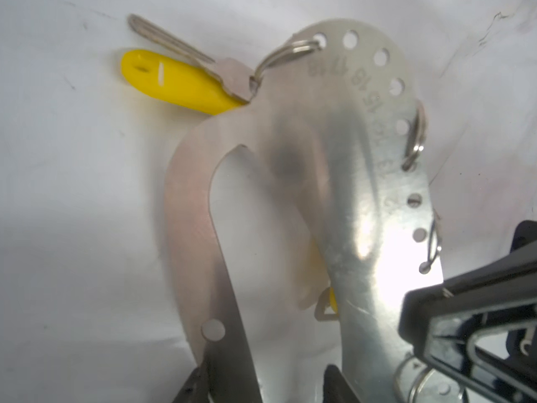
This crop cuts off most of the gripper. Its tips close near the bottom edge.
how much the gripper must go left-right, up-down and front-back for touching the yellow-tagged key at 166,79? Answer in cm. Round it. Left: 3 centimetres, up: 9 centimetres, forward: 4 centimetres.
